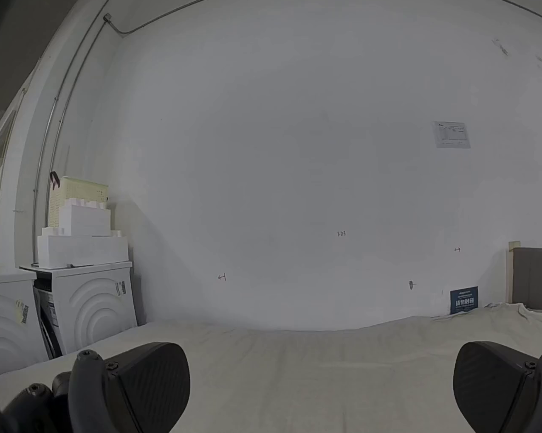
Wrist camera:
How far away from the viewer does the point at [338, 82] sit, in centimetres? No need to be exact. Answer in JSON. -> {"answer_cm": 121}
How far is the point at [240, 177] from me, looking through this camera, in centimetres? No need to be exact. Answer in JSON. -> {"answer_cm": 130}
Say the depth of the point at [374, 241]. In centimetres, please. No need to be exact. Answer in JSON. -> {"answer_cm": 108}
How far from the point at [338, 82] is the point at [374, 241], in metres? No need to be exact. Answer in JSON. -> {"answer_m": 0.92}
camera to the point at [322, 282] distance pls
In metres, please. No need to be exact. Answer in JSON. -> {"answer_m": 1.13}
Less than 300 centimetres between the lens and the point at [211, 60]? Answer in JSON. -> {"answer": true}
